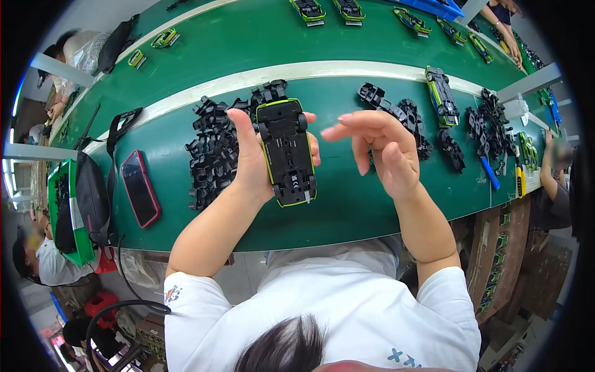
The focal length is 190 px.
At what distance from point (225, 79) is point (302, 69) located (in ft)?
0.489

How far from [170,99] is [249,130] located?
0.295 m

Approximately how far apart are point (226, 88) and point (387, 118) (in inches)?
11.61

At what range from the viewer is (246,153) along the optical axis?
19.8cm

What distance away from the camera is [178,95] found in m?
0.317

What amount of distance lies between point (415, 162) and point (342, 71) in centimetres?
23.7

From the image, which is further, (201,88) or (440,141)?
(201,88)

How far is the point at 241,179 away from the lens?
217mm

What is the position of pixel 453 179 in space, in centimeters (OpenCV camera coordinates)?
(33.2, -2.8, 28.7)

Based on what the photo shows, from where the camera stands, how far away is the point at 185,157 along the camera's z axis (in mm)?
315

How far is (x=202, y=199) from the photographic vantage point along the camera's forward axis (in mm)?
317

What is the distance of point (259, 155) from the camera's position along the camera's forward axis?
20.3 cm

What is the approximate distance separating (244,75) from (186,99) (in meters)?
0.129

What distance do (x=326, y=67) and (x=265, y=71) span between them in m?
0.115

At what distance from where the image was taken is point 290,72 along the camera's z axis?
0.988 ft

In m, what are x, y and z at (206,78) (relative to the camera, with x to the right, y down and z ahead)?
(-0.180, -0.242, 0.319)

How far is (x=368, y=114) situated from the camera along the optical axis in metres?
0.149

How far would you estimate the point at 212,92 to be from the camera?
308 millimetres

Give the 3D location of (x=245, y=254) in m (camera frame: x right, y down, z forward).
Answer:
(-0.278, 0.363, 1.064)
